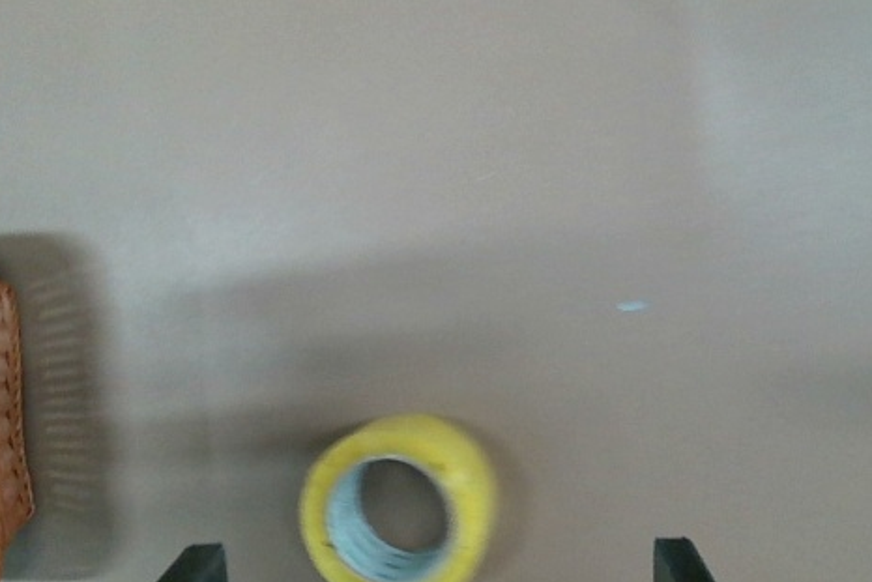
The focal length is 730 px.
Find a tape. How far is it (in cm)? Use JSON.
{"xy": [378, 575], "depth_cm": 43.5}
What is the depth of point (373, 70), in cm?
46.8
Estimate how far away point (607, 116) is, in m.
0.442
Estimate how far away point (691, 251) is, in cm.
43.5
